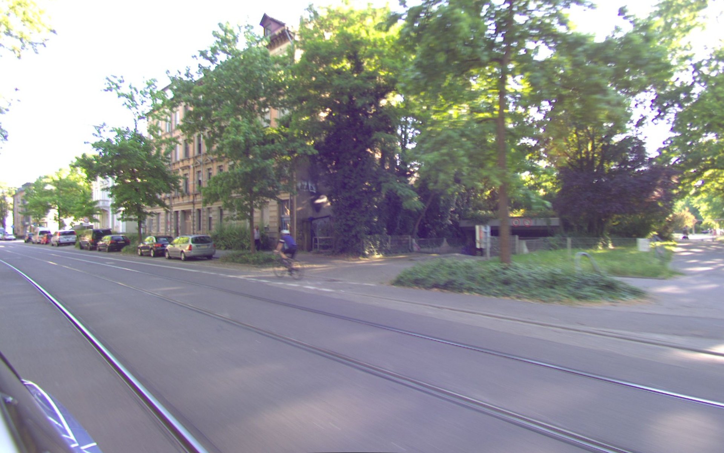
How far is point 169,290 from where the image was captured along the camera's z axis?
9.86 metres

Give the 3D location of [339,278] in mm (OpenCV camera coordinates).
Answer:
(-625, 1871, 13586)

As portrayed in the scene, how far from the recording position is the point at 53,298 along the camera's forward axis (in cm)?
871

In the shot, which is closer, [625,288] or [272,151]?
[625,288]

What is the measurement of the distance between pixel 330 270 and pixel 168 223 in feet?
101

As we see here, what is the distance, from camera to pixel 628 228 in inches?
1327

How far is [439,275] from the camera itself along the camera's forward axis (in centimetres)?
1042

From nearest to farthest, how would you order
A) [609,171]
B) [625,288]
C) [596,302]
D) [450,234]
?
[596,302] → [625,288] → [609,171] → [450,234]

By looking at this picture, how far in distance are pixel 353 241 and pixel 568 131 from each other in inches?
509

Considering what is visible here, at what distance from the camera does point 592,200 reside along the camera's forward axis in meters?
23.6

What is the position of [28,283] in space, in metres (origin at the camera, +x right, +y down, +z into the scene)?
(-10.05, 1.74, 11.53)

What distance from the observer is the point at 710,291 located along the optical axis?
30.5 feet

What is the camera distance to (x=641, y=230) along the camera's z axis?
107ft

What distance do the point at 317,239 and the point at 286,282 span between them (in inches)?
595

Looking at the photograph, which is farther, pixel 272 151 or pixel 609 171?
pixel 609 171

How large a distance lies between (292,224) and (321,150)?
21.3 feet

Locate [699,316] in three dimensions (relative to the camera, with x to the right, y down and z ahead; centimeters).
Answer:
(604, 155, 662)

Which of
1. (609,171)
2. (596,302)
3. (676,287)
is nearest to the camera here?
(596,302)

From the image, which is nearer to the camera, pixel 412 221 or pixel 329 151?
pixel 329 151

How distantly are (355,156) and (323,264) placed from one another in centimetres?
606

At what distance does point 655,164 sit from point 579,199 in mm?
4269

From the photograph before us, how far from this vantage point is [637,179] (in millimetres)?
22212

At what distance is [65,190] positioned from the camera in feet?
164
